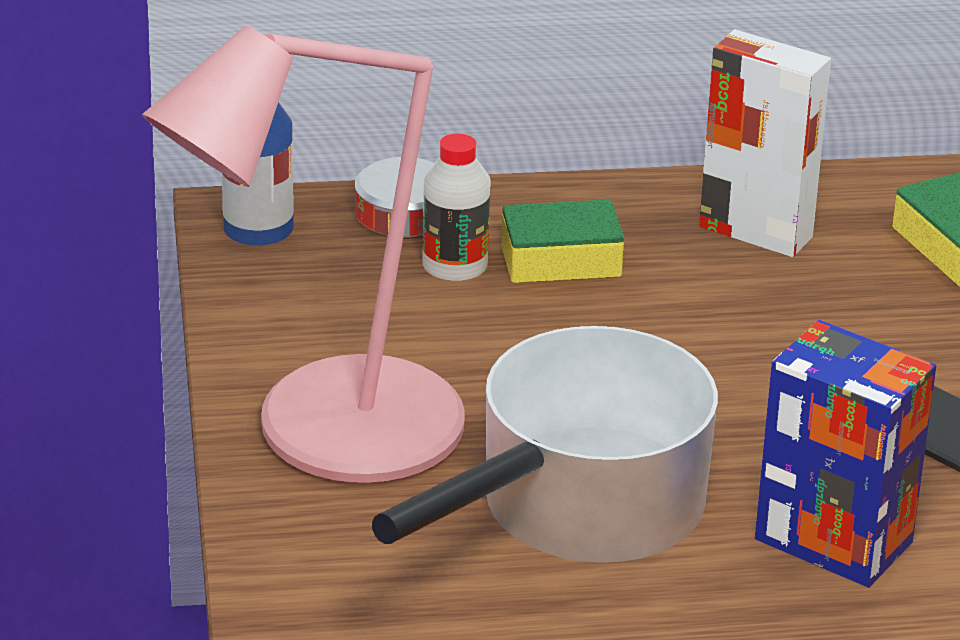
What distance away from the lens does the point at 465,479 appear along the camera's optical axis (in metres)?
2.103

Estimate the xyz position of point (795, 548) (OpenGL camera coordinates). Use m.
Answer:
(0.231, -0.167, -2.213)

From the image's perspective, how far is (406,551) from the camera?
87.04 inches

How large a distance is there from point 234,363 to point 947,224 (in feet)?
2.001

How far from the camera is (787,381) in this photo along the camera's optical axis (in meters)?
2.144

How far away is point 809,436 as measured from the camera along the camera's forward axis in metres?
2.155

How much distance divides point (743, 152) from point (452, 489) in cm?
56.4

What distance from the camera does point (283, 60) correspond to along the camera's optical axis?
2065 millimetres

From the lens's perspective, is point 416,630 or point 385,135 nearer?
point 416,630

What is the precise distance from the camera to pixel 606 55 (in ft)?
9.597

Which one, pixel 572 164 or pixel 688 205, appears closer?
pixel 688 205

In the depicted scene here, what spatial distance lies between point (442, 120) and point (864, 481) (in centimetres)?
90.9

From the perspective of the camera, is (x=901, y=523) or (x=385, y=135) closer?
(x=901, y=523)

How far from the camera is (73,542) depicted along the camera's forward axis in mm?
3321

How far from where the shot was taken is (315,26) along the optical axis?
2867 mm

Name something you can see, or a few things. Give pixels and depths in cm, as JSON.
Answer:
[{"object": "pot", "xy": [589, 416], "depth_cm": 233.2}, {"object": "sponge", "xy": [562, 241], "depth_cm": 249.4}]

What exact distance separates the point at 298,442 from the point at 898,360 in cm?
46.1

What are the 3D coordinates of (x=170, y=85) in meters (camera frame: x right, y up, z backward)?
(-0.295, 0.223, -2.883)
